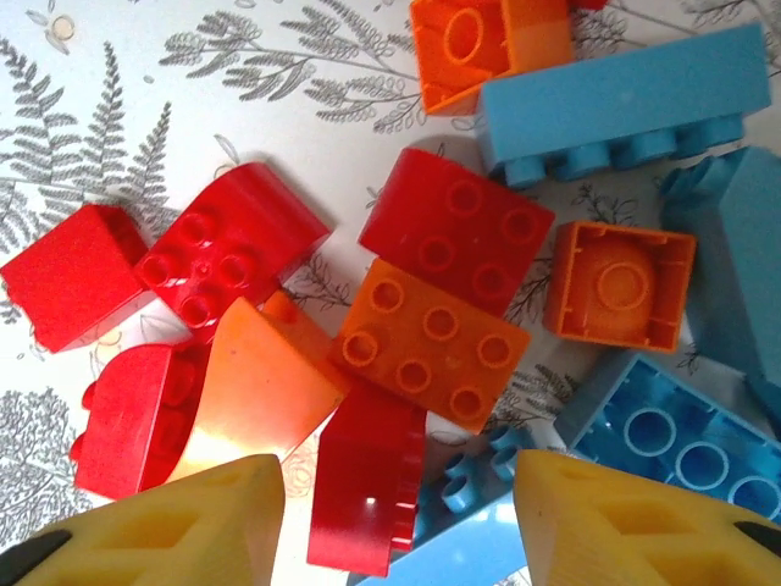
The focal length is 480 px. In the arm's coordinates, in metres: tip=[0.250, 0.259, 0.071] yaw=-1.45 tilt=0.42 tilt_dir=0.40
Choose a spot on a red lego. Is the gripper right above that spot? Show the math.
Red lego: at (457, 231)
Spot straight below the gripper: (407, 447)
Offset right in the picture ≈ 0.012 m
Offset up in the picture ≈ 0.051 m
Picture right, in the arm's axes = (cos(yaw), sin(yaw)) = (cos(-1.45), sin(-1.45)) = (0.121, -0.993)
Picture up, in the arm's axes = (-sin(yaw), cos(yaw)) = (0.993, 0.121)
Move = offset right * picture right + offset up * picture up = 0.012 * (0.121, -0.993) + 0.051 * (0.993, 0.121) = (0.052, -0.006) m
Goal = tip + move = (0.250, 0.259) + (0.052, -0.006) = (0.302, 0.253) m
Length of the move = sqrt(0.052^2 + (-0.006)^2) = 0.052 m
Lined up (within 0.02 m)? 0.052 >= 0.02, so no
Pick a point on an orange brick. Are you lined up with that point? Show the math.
Orange brick: at (470, 42)
Spot straight below the gripper: (407, 447)
Offset right in the picture ≈ 0.016 m
Offset up in the picture ≈ 0.101 m
Picture right, in the arm's axes = (cos(yaw), sin(yaw)) = (cos(-1.45), sin(-1.45)) = (0.121, -0.993)
Picture up, in the arm's axes = (-sin(yaw), cos(yaw)) = (0.993, 0.121)
Move = offset right * picture right + offset up * picture up = 0.016 * (0.121, -0.993) + 0.101 * (0.993, 0.121) = (0.102, -0.004) m
Goal = tip + move = (0.250, 0.259) + (0.102, -0.004) = (0.352, 0.255) m
Length of the move = sqrt(0.102^2 + (-0.004)^2) = 0.102 m
Lined up (within 0.02 m)? 0.102 >= 0.02, so no
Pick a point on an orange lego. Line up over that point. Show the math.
Orange lego: at (619, 283)
Spot straight below the gripper: (407, 447)
Offset right in the picture ≈ 0.055 m
Offset up in the picture ≈ 0.036 m
Picture right, in the arm's axes = (cos(yaw), sin(yaw)) = (cos(-1.45), sin(-1.45)) = (0.121, -0.993)
Picture up, in the arm's axes = (-sin(yaw), cos(yaw)) = (0.993, 0.121)
Move = offset right * picture right + offset up * picture up = 0.055 * (0.121, -0.993) + 0.036 * (0.993, 0.121) = (0.042, -0.050) m
Goal = tip + move = (0.250, 0.259) + (0.042, -0.050) = (0.292, 0.209) m
Length of the move = sqrt(0.042^2 + (-0.050)^2) = 0.065 m
Lined up before moving (within 0.02 m)? 0.065 >= 0.02, so no
